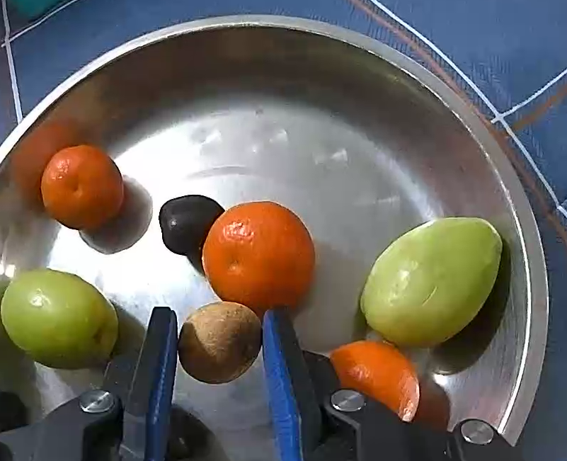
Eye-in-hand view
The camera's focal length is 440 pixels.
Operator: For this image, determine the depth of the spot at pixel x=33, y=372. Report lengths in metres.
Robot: 0.158 metres, roughly.
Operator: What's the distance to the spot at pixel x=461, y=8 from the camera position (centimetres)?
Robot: Looks like 20.5 centimetres.
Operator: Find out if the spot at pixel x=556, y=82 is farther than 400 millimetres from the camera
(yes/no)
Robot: No.
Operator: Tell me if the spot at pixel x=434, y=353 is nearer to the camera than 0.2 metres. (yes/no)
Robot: Yes.
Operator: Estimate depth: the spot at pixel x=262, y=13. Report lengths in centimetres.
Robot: I'd say 21.3 centimetres.
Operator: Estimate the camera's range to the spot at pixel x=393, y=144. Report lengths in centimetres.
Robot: I'd estimate 17.3 centimetres.
